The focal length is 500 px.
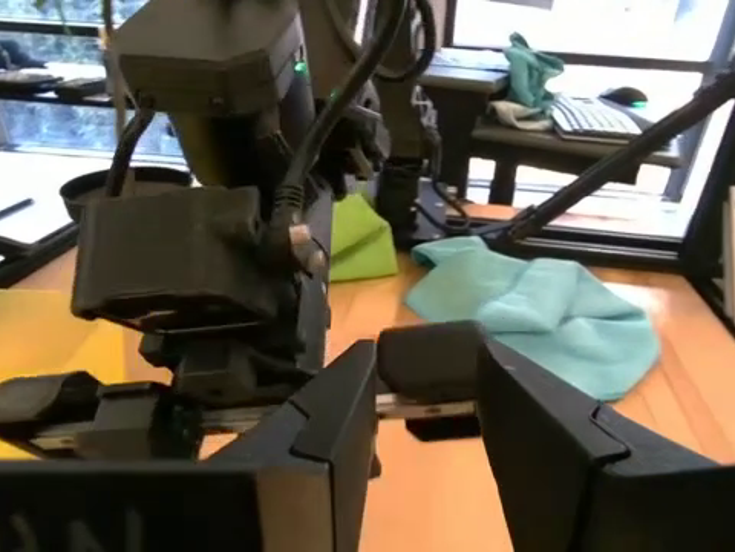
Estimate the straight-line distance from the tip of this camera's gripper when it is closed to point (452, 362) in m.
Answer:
0.051

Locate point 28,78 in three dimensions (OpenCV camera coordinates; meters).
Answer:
(-1.188, -0.690, 1.768)

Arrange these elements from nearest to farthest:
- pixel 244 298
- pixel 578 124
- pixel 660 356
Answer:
pixel 244 298
pixel 660 356
pixel 578 124

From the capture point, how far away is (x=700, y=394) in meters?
0.386

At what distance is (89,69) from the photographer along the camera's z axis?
1.971 meters

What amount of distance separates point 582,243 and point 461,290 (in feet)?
0.751

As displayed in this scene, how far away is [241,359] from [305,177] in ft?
0.217

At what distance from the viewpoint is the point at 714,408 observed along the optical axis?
14.65 inches

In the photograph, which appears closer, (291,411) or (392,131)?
(291,411)

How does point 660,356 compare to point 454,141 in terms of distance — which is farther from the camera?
point 454,141

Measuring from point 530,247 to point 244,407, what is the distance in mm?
462

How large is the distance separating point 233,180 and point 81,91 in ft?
6.120

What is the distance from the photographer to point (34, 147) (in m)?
3.280

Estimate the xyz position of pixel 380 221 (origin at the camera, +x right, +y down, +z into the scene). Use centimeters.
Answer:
(1.4, -5.8, 53.2)

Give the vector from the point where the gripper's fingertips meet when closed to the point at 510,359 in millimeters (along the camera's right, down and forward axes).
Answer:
(13, -5, -18)

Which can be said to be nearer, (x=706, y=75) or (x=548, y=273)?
(x=548, y=273)

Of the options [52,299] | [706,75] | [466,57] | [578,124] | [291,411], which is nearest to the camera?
[291,411]

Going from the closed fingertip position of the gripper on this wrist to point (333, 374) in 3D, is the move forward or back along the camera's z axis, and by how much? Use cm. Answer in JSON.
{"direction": "back", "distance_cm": 2.4}

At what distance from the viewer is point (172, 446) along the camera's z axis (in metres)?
0.172

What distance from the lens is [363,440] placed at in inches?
3.18

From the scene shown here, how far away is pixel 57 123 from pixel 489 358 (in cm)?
376.0

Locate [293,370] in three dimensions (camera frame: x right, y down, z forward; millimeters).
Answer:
(-26, 34, 179)

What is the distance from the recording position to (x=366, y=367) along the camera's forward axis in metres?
0.088

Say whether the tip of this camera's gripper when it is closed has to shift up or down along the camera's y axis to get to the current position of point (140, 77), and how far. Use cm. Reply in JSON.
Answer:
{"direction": "up", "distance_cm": 8.0}

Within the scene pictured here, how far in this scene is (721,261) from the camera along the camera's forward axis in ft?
1.711

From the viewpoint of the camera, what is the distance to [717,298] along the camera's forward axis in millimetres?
508

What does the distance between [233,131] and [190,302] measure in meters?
0.059
